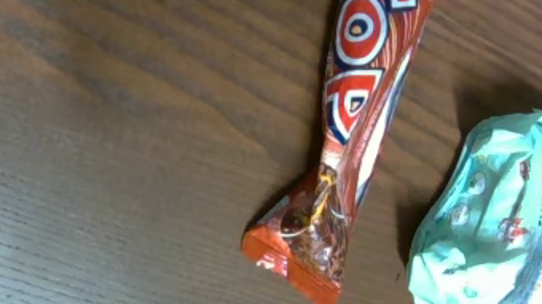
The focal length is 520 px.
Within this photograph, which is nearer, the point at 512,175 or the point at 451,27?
the point at 512,175

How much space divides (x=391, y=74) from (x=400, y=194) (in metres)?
0.073

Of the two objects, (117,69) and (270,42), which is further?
(270,42)

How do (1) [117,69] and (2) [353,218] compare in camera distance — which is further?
(2) [353,218]

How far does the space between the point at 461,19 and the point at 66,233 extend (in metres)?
0.215

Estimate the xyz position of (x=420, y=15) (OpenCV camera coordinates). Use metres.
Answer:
(0.060, -0.056, 0.233)

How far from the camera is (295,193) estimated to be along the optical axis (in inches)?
9.77

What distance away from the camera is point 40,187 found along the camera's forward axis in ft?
0.705

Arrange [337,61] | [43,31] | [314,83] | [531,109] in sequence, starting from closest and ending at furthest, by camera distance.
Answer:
1. [43,31]
2. [337,61]
3. [314,83]
4. [531,109]

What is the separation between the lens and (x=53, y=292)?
222 millimetres

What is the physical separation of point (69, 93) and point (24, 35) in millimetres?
29

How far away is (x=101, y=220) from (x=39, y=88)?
6.4 centimetres

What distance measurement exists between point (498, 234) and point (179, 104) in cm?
15.8

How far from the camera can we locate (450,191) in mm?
274

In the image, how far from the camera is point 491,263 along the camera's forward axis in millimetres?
250

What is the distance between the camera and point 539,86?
297 millimetres

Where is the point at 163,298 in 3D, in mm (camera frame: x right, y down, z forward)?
(-52, 71, 241)

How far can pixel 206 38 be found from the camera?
0.764 ft

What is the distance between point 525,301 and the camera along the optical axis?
0.273 metres

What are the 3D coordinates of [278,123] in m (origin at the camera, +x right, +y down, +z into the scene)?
(0.002, -0.013, 0.249)

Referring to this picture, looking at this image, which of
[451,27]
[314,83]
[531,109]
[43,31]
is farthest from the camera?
[531,109]

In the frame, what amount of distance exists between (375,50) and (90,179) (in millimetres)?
133

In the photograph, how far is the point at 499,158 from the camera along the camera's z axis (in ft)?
0.856
